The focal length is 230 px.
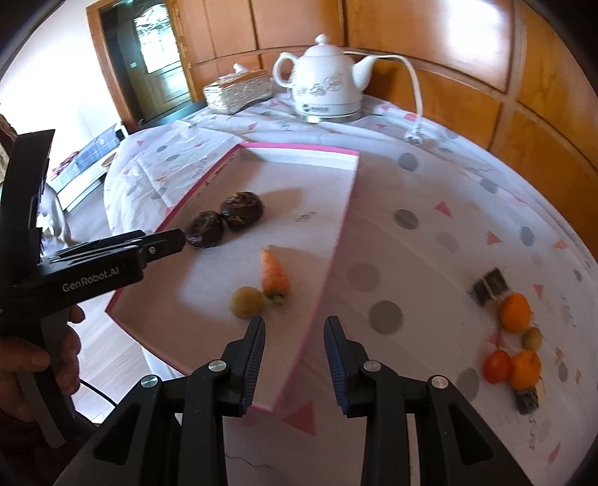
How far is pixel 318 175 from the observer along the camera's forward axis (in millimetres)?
288

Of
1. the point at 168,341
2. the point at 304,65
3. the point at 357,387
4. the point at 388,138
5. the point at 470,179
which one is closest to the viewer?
the point at 357,387

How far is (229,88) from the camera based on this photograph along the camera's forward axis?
0.46 metres

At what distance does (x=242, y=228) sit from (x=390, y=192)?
0.602 feet

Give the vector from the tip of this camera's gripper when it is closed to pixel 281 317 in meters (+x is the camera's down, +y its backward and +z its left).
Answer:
(0.009, -0.053, 0.012)

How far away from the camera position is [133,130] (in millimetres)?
1729

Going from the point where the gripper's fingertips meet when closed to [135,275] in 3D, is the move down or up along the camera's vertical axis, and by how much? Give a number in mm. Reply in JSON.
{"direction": "up", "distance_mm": 29}

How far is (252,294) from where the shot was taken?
17.4cm

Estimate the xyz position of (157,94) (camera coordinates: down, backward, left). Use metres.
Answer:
(-2.836, -2.628, 2.327)

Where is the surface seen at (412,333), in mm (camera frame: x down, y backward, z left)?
(60, -167, -98)

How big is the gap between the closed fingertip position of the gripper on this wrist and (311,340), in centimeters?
5.1

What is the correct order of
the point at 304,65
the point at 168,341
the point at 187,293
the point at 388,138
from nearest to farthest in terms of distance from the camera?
the point at 168,341 → the point at 187,293 → the point at 388,138 → the point at 304,65

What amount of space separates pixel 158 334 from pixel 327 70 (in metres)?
0.48

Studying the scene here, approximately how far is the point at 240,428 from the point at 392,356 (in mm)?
131

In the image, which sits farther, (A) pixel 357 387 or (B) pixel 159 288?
(B) pixel 159 288

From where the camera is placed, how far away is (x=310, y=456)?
12.0 cm

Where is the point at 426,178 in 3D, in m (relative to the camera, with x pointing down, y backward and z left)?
(-0.117, -0.272, -0.187)

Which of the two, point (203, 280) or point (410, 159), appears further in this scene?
point (410, 159)

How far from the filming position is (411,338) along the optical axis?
0.16 metres

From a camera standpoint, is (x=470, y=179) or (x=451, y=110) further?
(x=451, y=110)

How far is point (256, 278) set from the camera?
20.6 cm

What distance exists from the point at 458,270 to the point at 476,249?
52mm

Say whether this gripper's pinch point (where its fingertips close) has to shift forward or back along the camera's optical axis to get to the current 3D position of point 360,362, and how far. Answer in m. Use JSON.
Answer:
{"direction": "back", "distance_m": 0.049}

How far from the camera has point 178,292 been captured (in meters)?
0.20

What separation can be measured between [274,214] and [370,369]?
8.11 inches

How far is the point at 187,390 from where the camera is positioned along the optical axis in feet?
0.20

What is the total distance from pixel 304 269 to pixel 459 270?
0.540 ft
